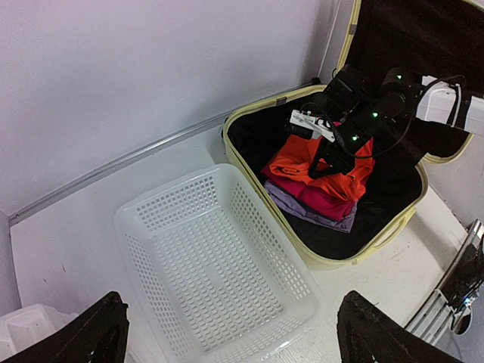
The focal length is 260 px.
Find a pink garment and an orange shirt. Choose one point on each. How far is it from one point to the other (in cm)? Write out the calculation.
Pink garment: pixel (335, 208), depth ≈ 50.7 cm
Orange shirt: pixel (291, 162), depth ≈ 56.2 cm
Difference in the image plane ≈ 12.7 cm
Depth difference = 56.2 - 50.7 = 5.5 cm
Total distance = √(difference in the image plane² + depth difference²) = √(12.7² + 5.5²) = 13.8 cm
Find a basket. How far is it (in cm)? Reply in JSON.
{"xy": [228, 293], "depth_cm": 46.7}
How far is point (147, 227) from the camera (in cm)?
50.1
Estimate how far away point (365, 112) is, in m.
0.38
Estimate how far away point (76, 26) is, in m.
0.36
